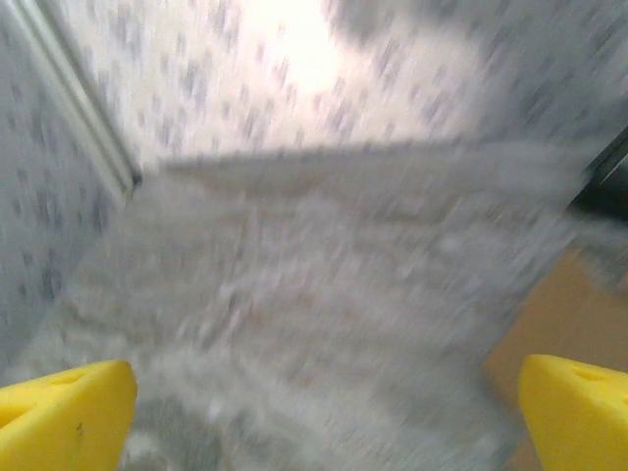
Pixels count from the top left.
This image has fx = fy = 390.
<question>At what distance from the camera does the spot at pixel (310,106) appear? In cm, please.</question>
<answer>47.7</answer>
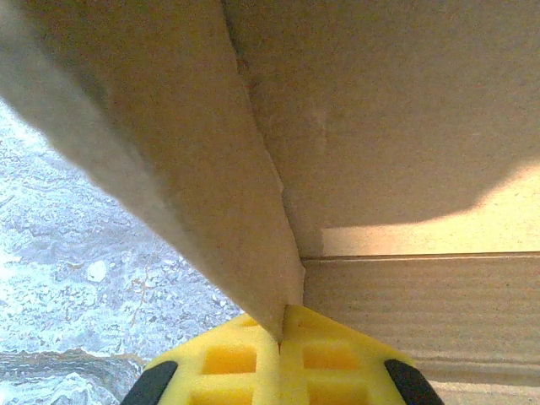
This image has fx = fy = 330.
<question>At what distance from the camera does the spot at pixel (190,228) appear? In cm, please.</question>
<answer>4.6</answer>
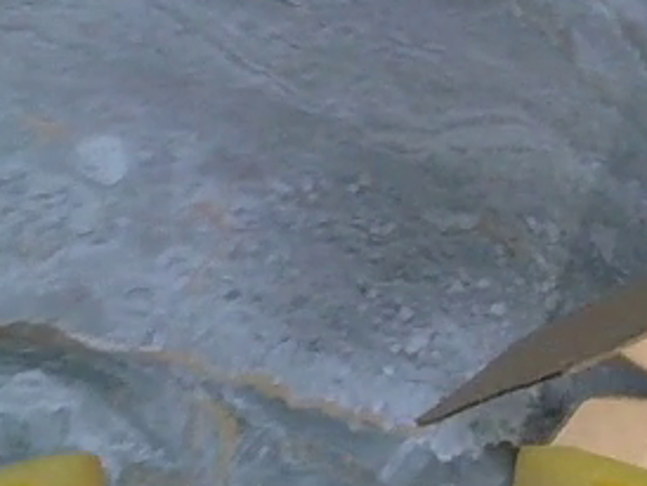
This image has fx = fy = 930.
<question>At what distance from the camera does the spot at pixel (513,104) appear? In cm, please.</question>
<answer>22.2</answer>
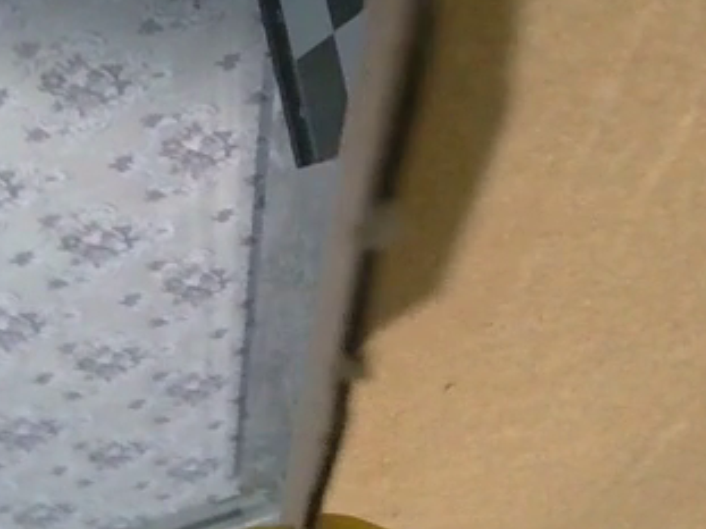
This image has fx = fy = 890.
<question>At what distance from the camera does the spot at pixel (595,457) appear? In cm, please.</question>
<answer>15.2</answer>
